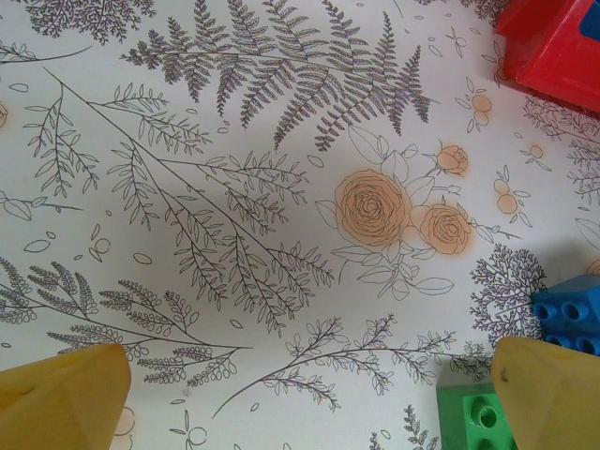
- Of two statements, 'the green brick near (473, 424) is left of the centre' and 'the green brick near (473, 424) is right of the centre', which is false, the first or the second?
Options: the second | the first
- the first
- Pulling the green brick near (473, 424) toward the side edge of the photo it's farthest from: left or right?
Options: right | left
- left
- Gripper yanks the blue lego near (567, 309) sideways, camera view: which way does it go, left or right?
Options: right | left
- left
